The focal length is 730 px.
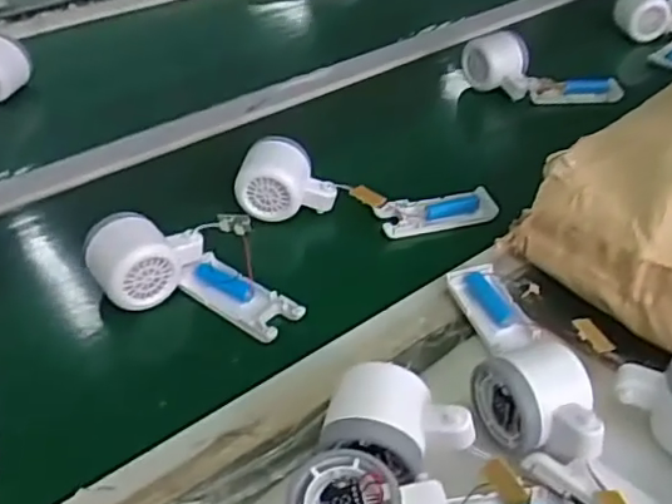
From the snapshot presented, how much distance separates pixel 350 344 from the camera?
1.717 feet

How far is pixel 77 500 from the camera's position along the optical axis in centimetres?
42.9

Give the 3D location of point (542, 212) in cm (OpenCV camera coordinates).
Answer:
(15.7, -3.0, 54.8)

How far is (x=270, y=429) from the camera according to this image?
462 mm

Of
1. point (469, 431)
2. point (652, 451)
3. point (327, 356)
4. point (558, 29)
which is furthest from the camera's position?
point (558, 29)

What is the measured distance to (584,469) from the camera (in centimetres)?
41.2

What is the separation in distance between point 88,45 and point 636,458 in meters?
0.747

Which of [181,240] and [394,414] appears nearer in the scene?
[394,414]

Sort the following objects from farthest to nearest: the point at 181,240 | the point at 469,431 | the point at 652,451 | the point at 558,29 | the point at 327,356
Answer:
the point at 558,29 > the point at 181,240 > the point at 327,356 > the point at 652,451 > the point at 469,431

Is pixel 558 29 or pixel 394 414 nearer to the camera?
pixel 394 414

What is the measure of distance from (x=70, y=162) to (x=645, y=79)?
65.7cm

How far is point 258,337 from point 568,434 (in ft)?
0.738

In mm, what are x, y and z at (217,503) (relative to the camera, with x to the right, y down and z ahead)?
(-68, 144, 422)

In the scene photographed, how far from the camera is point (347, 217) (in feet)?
2.106

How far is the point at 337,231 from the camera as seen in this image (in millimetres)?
645

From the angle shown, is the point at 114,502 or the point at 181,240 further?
the point at 181,240

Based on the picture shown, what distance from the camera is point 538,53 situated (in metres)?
1.213

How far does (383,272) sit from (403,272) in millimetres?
16

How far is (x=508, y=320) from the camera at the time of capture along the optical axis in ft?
1.714

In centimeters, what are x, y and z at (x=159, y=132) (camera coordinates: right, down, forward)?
(-17.8, -12.1, 74.7)

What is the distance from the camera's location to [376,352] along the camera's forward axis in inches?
20.26

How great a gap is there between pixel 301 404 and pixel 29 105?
0.525 m

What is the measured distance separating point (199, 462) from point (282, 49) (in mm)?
675
